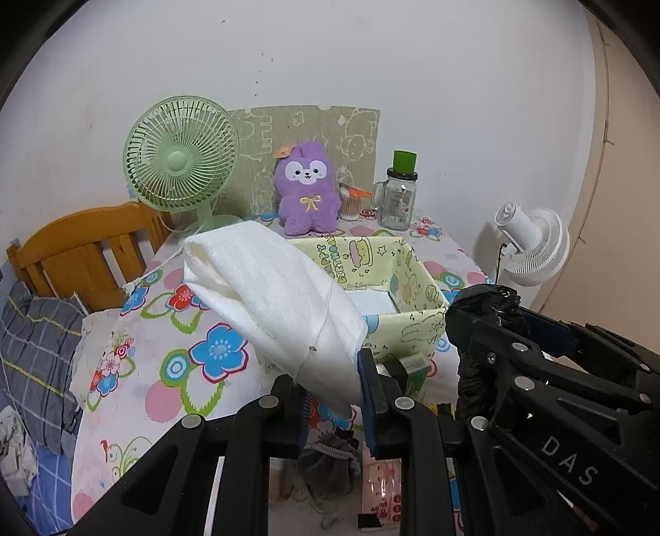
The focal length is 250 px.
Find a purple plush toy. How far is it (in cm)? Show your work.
Location: (303, 179)
Opposite edges: (280, 194), (334, 184)
Span in pixels = √((334 − 280)² + (194 − 184)²) = 55 px
True span ≈ 12.2 cm
Depth = focal length × true span / span in pixels = 250 × 12.2 / 55 = 55.5 cm
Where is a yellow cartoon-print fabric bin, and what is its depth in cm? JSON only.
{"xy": [381, 263], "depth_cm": 36.6}
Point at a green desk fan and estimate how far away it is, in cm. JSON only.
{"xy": [182, 147], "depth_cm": 30.9}
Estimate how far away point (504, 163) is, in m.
0.650
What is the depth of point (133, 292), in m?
0.384
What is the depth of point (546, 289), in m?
1.001
